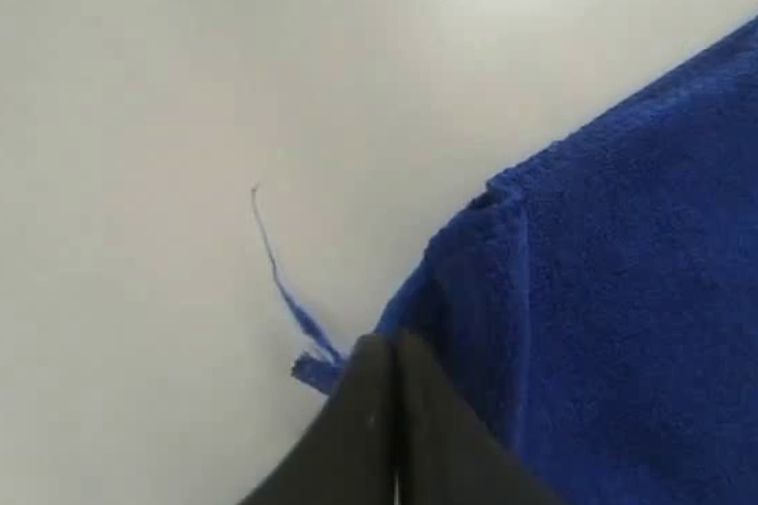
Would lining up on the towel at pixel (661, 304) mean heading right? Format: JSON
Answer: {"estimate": true}
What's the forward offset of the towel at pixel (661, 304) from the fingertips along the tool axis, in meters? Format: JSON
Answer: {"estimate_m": 0.043}
